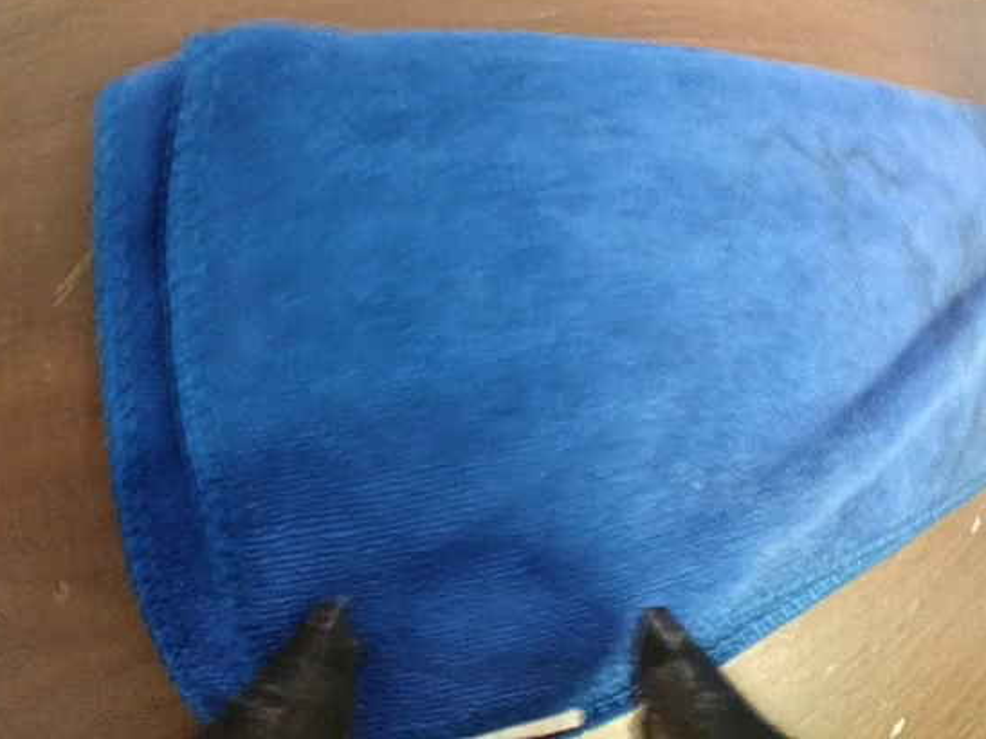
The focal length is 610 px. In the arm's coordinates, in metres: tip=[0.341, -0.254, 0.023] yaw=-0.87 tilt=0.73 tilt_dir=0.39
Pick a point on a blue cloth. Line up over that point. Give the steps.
Blue cloth: at (511, 341)
Spot straight below the gripper: (479, 628)
Offset right in the picture ≈ 0.006 m
Offset up in the picture ≈ 0.054 m
Picture right, in the arm's axes = (cos(yaw), sin(yaw)) = (cos(-0.87), sin(-0.87)) = (0.645, -0.764)
Picture up, in the arm's axes = (-sin(yaw), cos(yaw)) = (0.764, 0.645)
Move = offset right · picture right + offset up · picture up = 0.006 · (0.645, -0.764) + 0.054 · (0.764, 0.645) = (0.045, 0.030) m
New position = tip + move = (0.341, -0.254) + (0.045, 0.030) = (0.386, -0.224) m
Distance to move = √(0.045² + 0.030²) = 0.054 m
Lined up before the move (within 0.02 m)? 0.054 ≥ 0.02, so no
